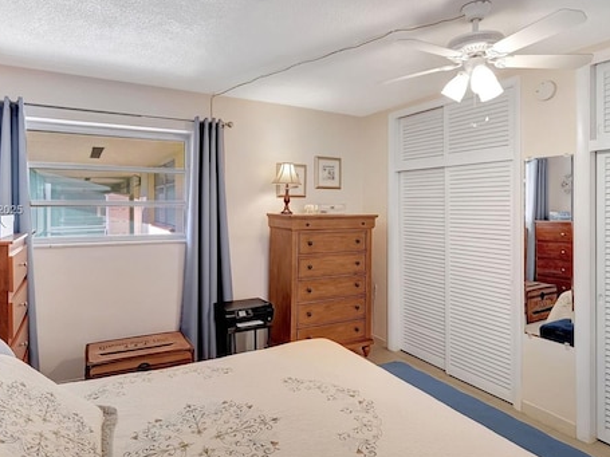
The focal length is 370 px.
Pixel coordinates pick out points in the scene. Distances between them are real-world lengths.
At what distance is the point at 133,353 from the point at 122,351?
9 cm

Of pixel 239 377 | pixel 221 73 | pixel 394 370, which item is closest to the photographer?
pixel 239 377

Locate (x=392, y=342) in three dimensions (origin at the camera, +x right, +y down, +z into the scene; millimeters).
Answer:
(886, 1171, 3990)

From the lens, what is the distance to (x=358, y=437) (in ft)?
4.43

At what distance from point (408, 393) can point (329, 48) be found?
2.01 meters

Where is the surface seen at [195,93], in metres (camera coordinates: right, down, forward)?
(-1.00, -1.22, 3.23)

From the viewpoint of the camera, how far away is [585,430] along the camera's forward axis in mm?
2559

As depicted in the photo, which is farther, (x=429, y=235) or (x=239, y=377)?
(x=429, y=235)

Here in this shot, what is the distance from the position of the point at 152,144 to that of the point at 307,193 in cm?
160

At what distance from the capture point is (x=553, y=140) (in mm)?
2648

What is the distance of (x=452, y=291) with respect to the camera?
342 cm

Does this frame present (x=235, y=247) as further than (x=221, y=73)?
Yes

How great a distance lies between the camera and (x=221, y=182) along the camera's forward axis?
329cm

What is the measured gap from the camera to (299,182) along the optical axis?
3762 millimetres

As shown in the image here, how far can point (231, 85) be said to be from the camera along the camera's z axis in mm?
3055

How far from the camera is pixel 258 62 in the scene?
2.57m

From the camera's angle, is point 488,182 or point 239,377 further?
point 488,182

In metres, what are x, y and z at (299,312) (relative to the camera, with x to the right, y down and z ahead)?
(-0.06, 0.73, 3.27)

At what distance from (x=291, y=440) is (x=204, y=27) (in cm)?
207

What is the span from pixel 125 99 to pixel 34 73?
643 mm

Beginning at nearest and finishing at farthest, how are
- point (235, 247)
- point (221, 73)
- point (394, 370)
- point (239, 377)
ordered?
point (239, 377) → point (394, 370) → point (221, 73) → point (235, 247)

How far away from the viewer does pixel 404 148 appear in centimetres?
381

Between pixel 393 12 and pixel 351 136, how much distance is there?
227cm
